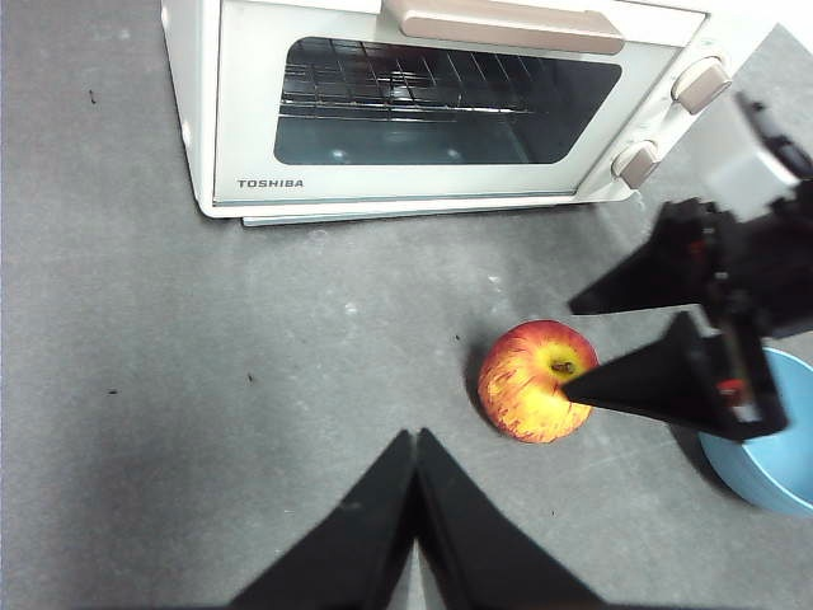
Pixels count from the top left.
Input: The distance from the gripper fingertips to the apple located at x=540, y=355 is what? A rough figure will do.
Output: about 9 in
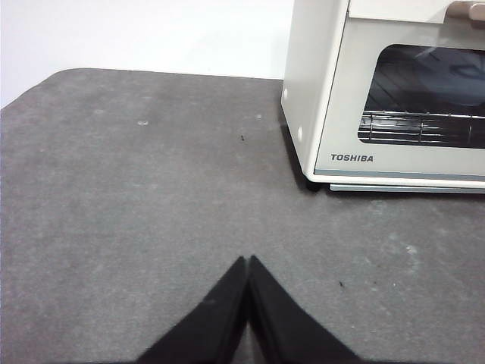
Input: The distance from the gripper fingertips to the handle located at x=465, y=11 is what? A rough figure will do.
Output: about 9 in
